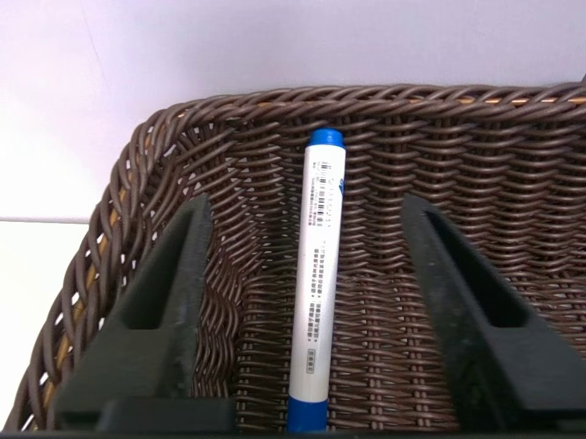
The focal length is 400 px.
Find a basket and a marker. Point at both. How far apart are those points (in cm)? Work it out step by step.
Basket: at (535, 160), depth ≈ 16.4 cm
Marker: at (326, 154), depth ≈ 15.3 cm
Offset in the image plane ≈ 9.0 cm
Depth offset = 16.4 − 15.3 = 1.1 cm
Straight-line distance = √(offset in the image plane² + depth offset²) = √(9.0² + 1.1²) = 9.1 cm
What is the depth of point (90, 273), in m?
0.127
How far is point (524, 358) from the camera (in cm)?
6.5
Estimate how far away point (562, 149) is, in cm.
15.9
